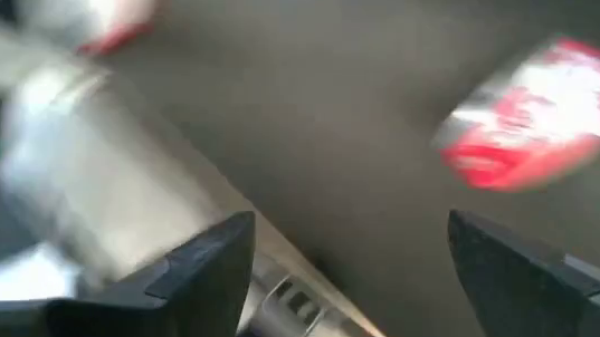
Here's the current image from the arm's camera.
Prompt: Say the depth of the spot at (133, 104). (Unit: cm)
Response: Approximately 37.3 centimeters.

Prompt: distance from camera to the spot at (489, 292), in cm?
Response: Looks like 8.3 centimeters.

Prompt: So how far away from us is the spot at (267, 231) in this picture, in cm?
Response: Roughly 33.6 centimeters.

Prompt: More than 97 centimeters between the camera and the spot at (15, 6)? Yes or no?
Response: No

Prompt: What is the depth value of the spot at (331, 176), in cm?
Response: Its depth is about 29.4 centimeters.

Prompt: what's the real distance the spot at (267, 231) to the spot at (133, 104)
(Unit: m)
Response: Estimated: 0.188 meters.

